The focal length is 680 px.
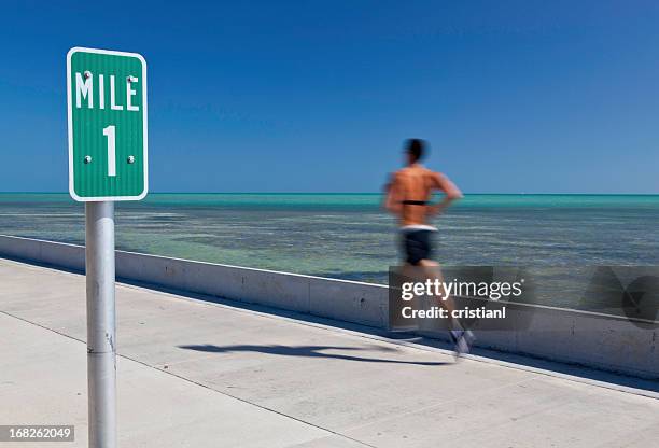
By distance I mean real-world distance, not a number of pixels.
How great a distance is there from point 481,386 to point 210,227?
3917 centimetres

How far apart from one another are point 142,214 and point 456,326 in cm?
6599

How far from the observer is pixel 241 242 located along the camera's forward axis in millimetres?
29438

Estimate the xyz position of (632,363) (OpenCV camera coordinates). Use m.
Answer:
(2.58, 1.19, 5.77)

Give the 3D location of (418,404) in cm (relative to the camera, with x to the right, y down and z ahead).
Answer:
(64, 130, 491)

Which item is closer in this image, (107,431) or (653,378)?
(107,431)

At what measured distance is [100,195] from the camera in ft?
7.87

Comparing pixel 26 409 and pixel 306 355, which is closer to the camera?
pixel 26 409

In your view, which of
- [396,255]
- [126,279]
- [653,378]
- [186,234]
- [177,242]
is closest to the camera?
[653,378]

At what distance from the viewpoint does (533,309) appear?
21.2ft

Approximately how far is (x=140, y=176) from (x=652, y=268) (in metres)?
19.9

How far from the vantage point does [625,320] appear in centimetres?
591

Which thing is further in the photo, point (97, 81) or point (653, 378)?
point (653, 378)

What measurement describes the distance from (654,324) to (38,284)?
9.22 metres

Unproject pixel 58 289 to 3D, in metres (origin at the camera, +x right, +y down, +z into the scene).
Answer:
(-4.21, 1.01, 10.54)

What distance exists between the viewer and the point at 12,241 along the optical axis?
644 inches

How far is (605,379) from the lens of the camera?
5641 mm

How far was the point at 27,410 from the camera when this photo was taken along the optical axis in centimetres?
477

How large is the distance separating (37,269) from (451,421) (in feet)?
35.9

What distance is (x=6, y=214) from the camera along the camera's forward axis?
214 feet

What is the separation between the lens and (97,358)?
98.8 inches

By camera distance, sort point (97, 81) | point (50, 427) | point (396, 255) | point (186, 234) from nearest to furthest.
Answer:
point (97, 81), point (50, 427), point (396, 255), point (186, 234)

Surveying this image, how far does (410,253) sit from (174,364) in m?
2.35
